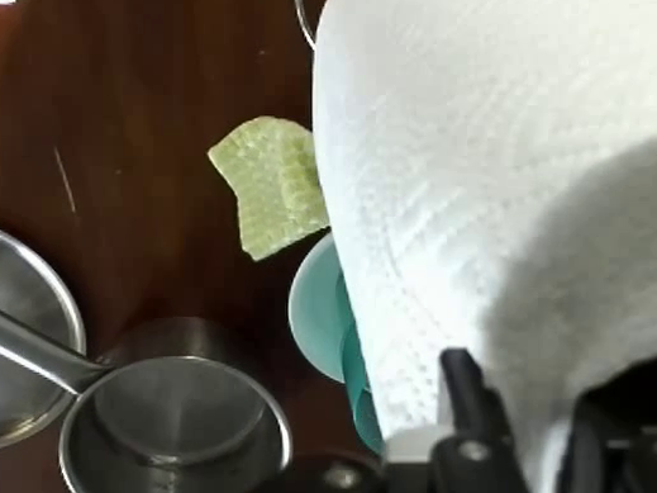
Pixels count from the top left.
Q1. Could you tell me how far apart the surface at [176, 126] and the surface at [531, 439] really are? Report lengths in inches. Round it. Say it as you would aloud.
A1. nineteen inches

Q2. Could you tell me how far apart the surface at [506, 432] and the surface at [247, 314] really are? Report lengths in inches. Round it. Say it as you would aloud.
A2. twenty-one inches

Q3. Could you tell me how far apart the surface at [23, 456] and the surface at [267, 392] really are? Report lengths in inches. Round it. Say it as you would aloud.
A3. nine inches

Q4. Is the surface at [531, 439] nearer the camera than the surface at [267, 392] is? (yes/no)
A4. yes

